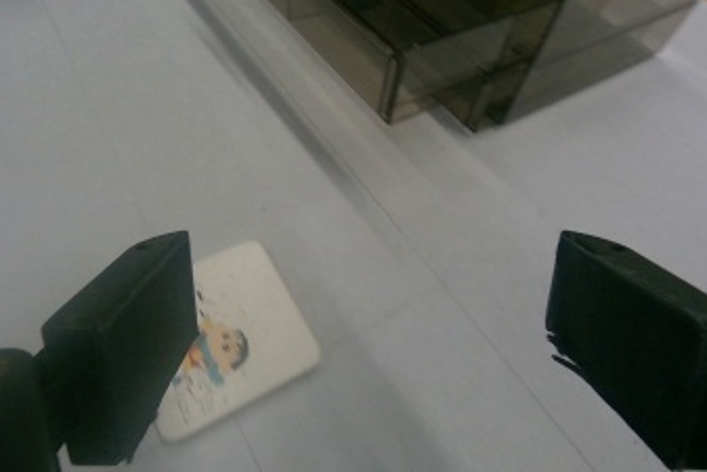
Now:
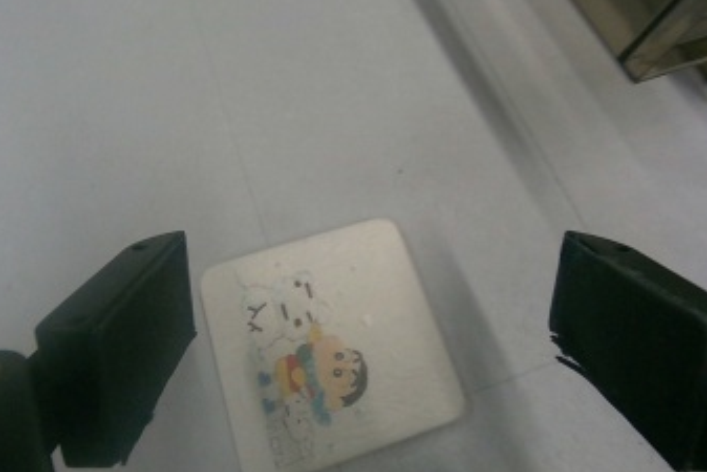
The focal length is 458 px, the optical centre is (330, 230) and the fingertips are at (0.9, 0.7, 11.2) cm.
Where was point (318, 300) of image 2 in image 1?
[207, 301]
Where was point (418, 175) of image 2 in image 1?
[275, 209]
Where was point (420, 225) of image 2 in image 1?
[280, 243]
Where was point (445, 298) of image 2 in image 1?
[302, 288]
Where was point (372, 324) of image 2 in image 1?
[249, 311]
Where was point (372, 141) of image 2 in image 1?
[239, 191]
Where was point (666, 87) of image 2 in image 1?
[437, 128]
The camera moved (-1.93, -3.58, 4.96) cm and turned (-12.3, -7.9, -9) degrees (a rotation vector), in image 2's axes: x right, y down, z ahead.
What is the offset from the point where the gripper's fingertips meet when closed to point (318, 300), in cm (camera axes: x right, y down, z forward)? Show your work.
In image 1: (207, 301)
Lens distortion: small
Corrected for the turn = (207, 301) rotated by (12.3, 7.9, 9) degrees = (272, 187)
Disparity in y = 187 - 300 = -113 px
Pixels from centre = 187 - 230 = -43 px
Depth = (focal length · move down - pixels from centre · move ahead) / disparity = (458 · (-3.58) - (-43) · 4.96) / (-113) = (-1639.64 - (-213.28)) / (-113) = -1426.36 / (-113) = 12.6 cm
Right of the camera = (x - centre x) · depth / focal length = (318 - 330) · 12.6 / 458 = -0.3 cm
Down from the camera = (y - centre y) · depth / focal length = (300 - 230) · 12.6 / 458 = 1.9 cm
From the fingertips = (right, down, depth) - fingertips = (-0.3, 1.9, 12.6) - (0.9, 0.7, 11.2) = (-1.2, 1.2, 1.4) cm
Would the fingertips close on that exact spot? maybe
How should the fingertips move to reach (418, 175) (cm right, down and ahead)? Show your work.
In image 1: (275, 209)
Lens distortion: small
Corrected for the turn = (275, 209) rotated by (12.3, 7.9, 9) degrees = (350, 105)
Disparity in y = 105 - 175 = -70 px
Pixels from centre = 105 - 230 = -125 px
Depth = (focal length · move down - pixels from centre · move ahead) / disparity = (458 · (-3.58) - (-125) · 4.96) / (-70) = (-1639.64 - (-620)) / (-70) = -1019.64 / (-70) = 14.6 cm
Right of the camera = (x - centre x) · depth / focal length = (418 - 330) · 14.6 / 458 = 2.8 cm
Down from the camera = (y - centre y) · depth / focal length = (175 - 230) · 14.6 / 458 = -1.8 cm
From the fingertips = (right, down, depth) - fingertips = (2.8, -1.8, 14.6) - (0.9, 0.7, 11.2) = (1.9, -2.5, 3.4) cm
Would the fingertips close on that exact spot? no
